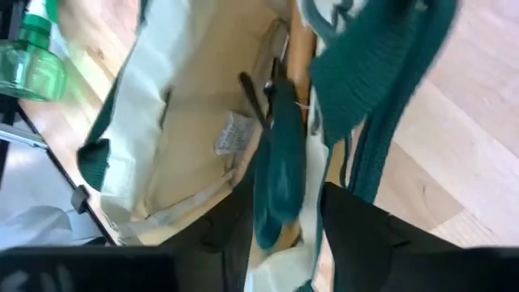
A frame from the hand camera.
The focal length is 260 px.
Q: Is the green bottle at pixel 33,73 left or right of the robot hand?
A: Left.
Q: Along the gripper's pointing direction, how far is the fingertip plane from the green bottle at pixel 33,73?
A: Approximately 26.9 centimeters.
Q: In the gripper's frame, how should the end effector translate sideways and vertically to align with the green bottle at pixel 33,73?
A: Left 31.9 centimeters, up 2.7 centimeters.
